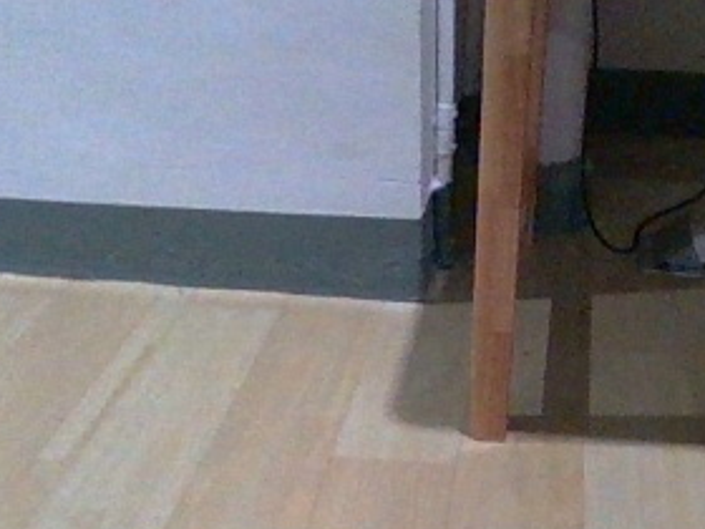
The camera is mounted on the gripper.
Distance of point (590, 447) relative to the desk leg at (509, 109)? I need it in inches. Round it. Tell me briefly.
Just about 14 inches.
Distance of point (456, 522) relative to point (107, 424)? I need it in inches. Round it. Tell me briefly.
Just about 15 inches.
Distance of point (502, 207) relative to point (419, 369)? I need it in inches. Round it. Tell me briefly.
Just about 12 inches.
